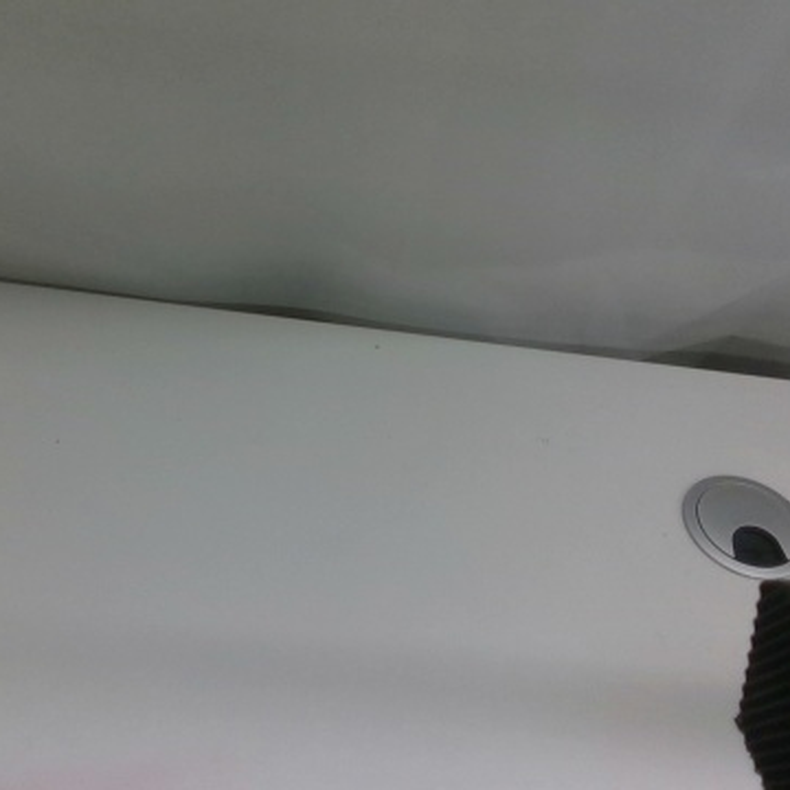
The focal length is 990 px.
> Tell me which way, left or right, the TCP should go for the small grey round grommet.
right
> Tell me how much farther the gripper must advance to line up with the small grey round grommet. Report lengths in millimeters. No need to be exact. Just the number.
295
